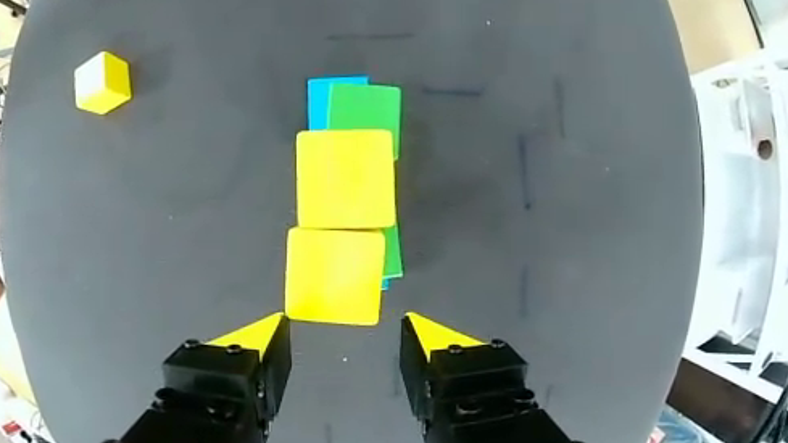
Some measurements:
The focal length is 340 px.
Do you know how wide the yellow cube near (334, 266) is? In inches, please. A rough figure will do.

Roughly 1 inch.

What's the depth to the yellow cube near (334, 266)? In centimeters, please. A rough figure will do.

Roughly 10 centimeters.

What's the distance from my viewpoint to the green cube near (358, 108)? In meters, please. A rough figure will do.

Roughly 0.13 meters.

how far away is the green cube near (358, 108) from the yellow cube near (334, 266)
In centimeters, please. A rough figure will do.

Roughly 6 centimeters.

